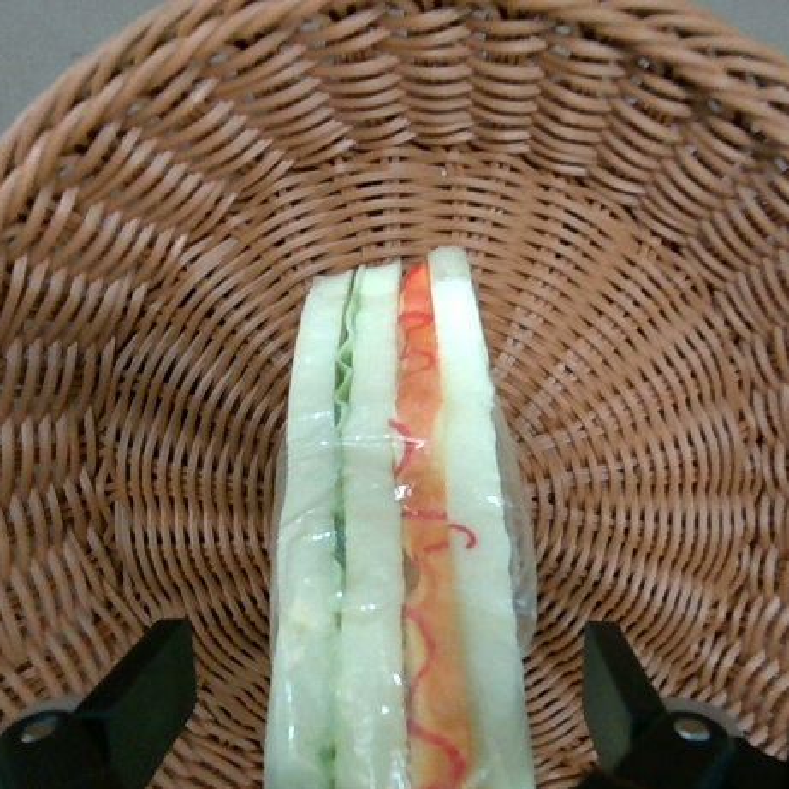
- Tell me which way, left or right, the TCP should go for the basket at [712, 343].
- right
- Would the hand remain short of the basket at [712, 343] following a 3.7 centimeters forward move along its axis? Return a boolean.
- true
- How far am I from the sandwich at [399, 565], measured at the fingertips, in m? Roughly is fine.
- 0.04 meters
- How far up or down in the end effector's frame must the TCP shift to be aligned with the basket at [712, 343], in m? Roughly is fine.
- 0.07 meters up
